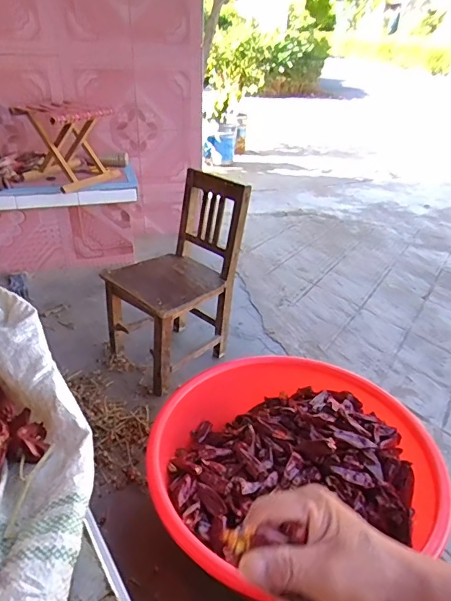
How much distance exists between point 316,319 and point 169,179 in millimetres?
839

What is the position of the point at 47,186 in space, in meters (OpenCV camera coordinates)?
(-0.627, -0.402, 1.589)

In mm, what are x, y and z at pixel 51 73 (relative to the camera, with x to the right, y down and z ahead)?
(-575, -752, 1494)

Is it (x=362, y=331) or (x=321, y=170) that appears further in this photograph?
(x=321, y=170)

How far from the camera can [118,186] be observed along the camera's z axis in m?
1.59

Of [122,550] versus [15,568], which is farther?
[122,550]

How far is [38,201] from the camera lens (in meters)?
1.60

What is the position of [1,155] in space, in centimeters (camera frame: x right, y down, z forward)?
(-82.5, -53.6, 166.2)

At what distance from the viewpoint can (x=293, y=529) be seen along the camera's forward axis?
0.31 meters

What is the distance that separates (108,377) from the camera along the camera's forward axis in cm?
138.1

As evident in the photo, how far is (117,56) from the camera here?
1464mm

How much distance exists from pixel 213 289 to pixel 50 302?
79.0 cm

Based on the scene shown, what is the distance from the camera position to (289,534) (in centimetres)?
31.4

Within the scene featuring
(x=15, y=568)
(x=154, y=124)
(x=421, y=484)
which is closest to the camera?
(x=15, y=568)

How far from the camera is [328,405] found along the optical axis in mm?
1014

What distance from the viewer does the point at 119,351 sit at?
1.45m

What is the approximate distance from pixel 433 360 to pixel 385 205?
772mm

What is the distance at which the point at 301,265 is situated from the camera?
70.98 inches

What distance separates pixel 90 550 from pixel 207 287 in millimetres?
935

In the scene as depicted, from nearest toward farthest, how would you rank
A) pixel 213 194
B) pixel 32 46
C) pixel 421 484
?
pixel 421 484, pixel 213 194, pixel 32 46

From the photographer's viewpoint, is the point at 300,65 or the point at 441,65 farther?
the point at 300,65

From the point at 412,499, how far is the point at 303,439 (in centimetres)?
23.8

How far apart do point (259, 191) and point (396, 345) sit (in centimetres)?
109.7
